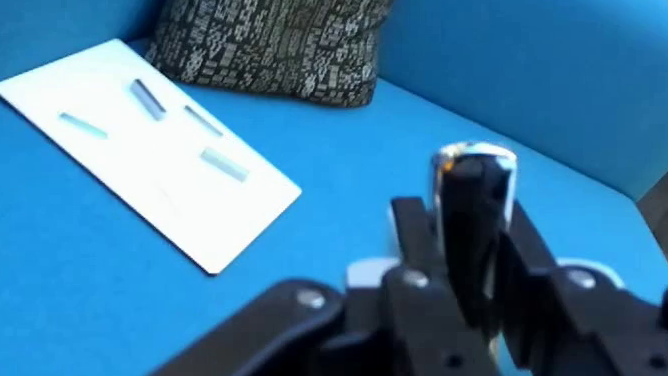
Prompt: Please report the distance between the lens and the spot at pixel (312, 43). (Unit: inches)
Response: 44.5

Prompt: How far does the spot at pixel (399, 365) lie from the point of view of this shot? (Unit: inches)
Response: 4.2

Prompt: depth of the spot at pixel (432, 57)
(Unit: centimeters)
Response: 135.7

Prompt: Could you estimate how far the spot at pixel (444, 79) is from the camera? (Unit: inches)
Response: 54.3

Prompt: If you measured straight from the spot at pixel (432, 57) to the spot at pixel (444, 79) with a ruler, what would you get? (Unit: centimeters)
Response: 5.1

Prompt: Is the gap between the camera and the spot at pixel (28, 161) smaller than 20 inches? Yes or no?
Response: No.

